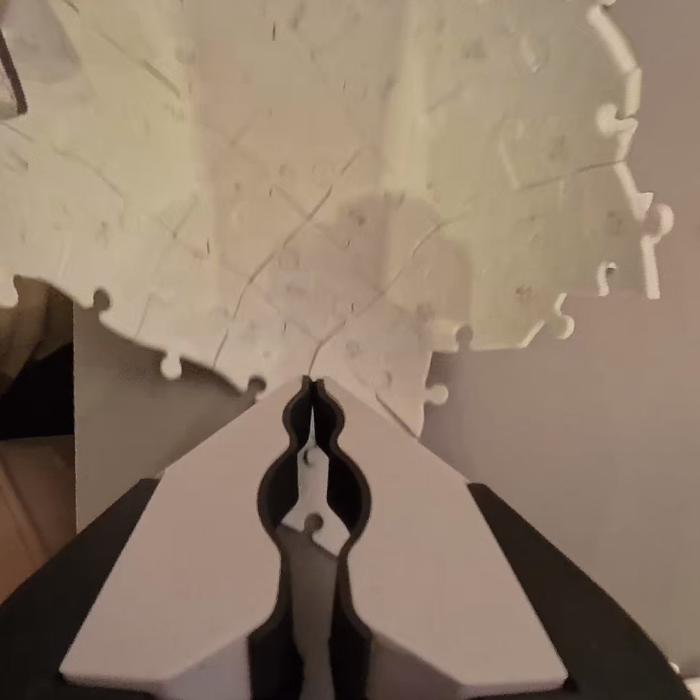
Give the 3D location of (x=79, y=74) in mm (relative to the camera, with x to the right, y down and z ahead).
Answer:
(-51, -50, 106)

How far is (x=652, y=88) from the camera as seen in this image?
0.199 m

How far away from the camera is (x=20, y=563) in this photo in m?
0.183

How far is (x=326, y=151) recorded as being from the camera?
140 mm

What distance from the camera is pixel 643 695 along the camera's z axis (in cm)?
5.9

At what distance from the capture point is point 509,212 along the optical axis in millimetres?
131

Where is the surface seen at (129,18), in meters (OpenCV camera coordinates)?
(-0.041, -0.058, 0.105)

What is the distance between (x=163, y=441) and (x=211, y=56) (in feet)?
0.320

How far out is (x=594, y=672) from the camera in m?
0.062

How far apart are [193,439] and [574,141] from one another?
0.119 metres

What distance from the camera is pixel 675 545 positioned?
0.157 m

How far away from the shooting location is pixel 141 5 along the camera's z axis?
10.4 cm

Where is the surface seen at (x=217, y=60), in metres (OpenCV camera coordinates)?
(-0.028, -0.056, 0.116)

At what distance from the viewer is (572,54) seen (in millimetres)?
106
